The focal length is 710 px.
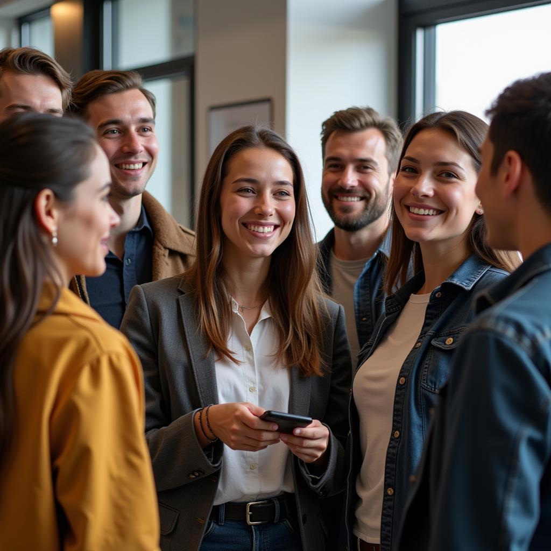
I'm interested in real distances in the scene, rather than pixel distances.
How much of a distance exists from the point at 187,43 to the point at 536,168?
15.8 feet

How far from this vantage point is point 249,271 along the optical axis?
210 centimetres

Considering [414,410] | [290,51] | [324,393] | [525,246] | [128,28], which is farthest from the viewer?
[128,28]

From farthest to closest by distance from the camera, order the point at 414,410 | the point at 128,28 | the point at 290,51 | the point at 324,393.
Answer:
the point at 128,28
the point at 290,51
the point at 324,393
the point at 414,410

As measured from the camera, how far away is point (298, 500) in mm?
1878

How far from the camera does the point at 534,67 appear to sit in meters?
3.59

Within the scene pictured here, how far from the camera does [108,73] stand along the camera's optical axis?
2557 mm

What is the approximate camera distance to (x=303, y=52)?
4094 millimetres

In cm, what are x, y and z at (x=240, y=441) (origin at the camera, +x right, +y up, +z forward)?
(-9, -40, 172)

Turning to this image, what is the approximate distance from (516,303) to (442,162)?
892 millimetres

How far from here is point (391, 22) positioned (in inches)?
166

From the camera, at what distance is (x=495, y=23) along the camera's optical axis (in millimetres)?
3773

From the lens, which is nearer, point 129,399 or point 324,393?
point 129,399

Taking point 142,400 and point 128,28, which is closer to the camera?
point 142,400

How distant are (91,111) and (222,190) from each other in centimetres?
75

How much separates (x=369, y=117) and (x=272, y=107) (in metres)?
1.46

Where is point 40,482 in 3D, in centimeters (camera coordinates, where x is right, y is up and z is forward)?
(-36, -32, 109)

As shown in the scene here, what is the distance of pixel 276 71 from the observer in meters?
4.12

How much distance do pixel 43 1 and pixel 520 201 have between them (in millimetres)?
6167

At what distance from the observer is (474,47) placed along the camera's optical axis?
12.8 feet

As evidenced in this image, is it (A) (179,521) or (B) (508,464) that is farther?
(A) (179,521)

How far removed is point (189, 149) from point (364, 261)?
3.15 meters

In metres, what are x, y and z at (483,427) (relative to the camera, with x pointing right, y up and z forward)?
(0.30, -0.22, 1.02)
